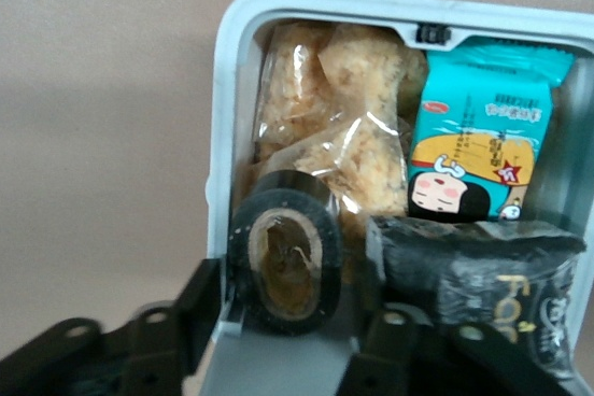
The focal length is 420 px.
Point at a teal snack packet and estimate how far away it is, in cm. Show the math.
Position in the image: (486, 97)
Edge pixels: (416, 121), (541, 143)
Span in the image = sqrt((541 - 416)^2 + (143 - 121)^2) = 127 px
Physical span: about 4.6 cm
Distance = focal length * physical span / span in the image = 420 * 4.6 / 127 = 15.2 cm
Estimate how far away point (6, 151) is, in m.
0.28
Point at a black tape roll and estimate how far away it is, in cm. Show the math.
Position in the image: (285, 239)
Edge pixels: (285, 170), (285, 333)
Span in the image = 333 - 170 = 163 px
Physical span: about 5.8 cm
Distance = focal length * physical span / span in the image = 420 * 5.8 / 163 = 14.9 cm
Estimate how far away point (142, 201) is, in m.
0.28
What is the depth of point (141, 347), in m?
0.10
